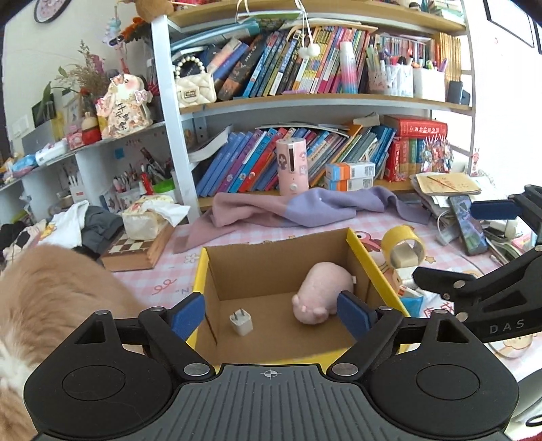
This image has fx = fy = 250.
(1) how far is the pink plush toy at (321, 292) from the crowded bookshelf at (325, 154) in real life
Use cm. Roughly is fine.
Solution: Roughly 51 centimetres.
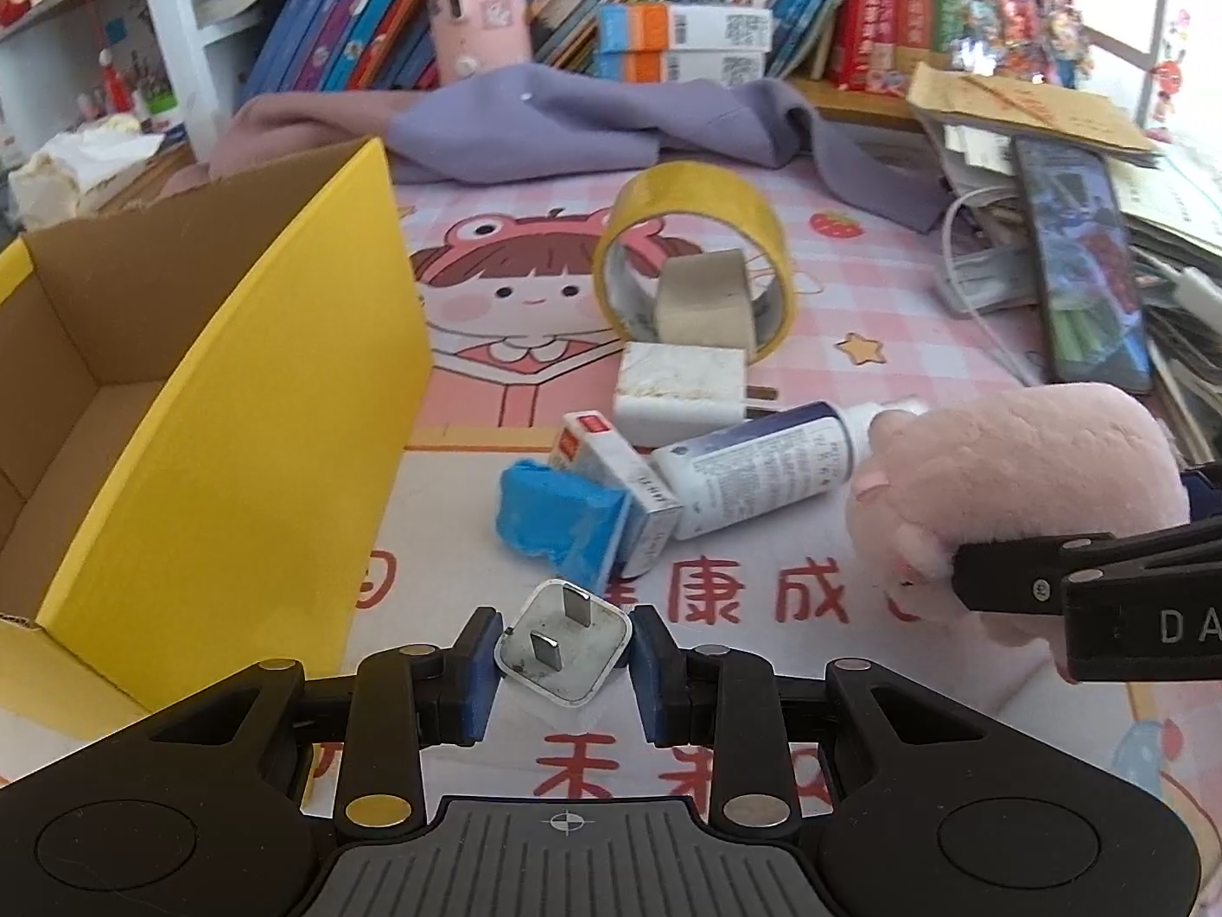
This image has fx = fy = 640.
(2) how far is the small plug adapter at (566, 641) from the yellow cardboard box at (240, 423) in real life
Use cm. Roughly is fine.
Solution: Roughly 10 centimetres.
